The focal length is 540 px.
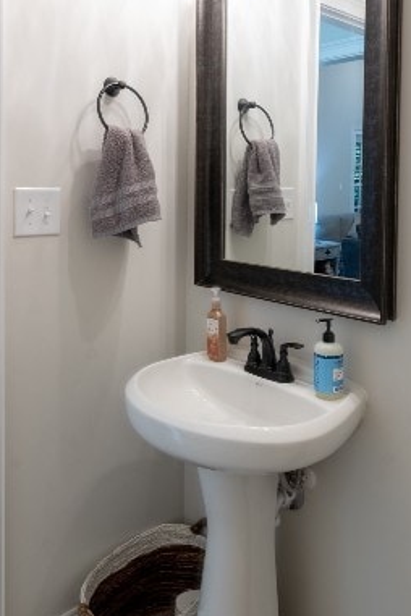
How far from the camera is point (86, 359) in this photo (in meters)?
1.58

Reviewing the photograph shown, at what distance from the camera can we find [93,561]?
173 cm

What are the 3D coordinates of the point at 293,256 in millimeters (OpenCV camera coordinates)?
(232, -143, 1410)

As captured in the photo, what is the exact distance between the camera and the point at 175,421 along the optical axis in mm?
1179

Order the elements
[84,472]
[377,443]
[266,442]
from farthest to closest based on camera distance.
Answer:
1. [84,472]
2. [377,443]
3. [266,442]

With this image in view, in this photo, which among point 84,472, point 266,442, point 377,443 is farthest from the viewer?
point 84,472

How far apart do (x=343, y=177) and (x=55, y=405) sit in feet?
3.17

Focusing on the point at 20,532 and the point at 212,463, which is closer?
the point at 212,463

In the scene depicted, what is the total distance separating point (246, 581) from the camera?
1366mm

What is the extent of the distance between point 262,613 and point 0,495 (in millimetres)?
681

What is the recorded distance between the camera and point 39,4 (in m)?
1.26

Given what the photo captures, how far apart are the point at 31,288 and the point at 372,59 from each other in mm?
1002

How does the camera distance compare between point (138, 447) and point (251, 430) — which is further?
point (138, 447)

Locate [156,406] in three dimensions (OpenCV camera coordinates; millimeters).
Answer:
(-108, 205, 1263)

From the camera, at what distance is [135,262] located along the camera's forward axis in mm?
1619

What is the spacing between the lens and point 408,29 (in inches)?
42.1

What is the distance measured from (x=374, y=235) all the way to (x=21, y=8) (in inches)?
39.8

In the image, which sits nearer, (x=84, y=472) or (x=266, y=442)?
(x=266, y=442)

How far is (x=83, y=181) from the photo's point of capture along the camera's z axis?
56.8 inches

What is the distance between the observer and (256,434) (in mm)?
1116

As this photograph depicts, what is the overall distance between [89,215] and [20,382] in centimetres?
46

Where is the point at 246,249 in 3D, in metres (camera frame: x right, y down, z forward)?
(0.12, -0.17, 1.54)

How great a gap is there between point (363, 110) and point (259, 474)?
2.66ft
